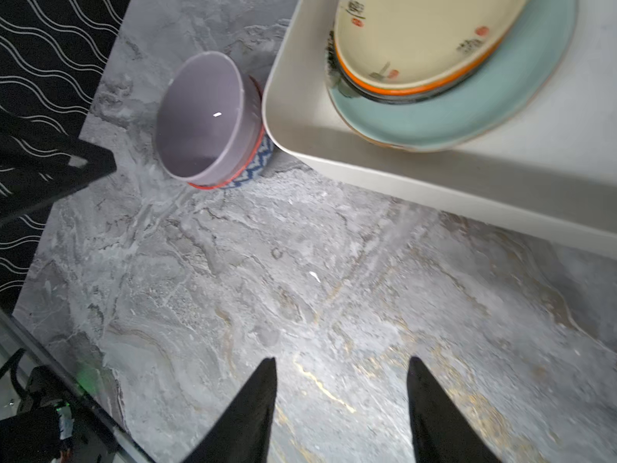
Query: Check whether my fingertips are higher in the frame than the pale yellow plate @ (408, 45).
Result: no
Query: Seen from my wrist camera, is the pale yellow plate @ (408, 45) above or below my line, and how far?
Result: up: 11.6 centimetres
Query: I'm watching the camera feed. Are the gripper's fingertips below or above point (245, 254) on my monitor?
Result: below
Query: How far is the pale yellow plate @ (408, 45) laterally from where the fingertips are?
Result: right: 6.1 centimetres
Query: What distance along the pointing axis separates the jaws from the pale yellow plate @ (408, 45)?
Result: 19.8 centimetres
